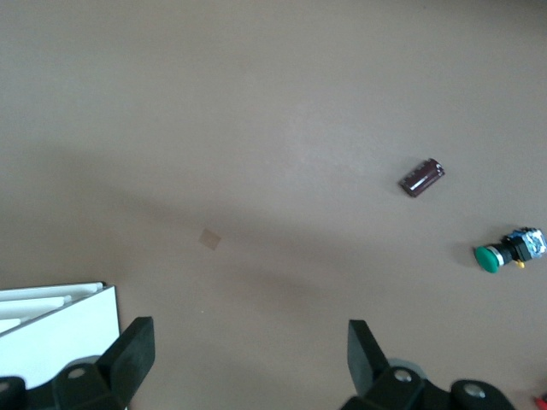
(1) Must the end effector translate rightward to align with the dark little cylinder at (428, 172)? (yes/no)
Solution: yes
(2) Estimate how much forward motion is left before the fingertips draw even with the dark little cylinder at (428, 172). I need it in meters.
Solution: 0.284 m
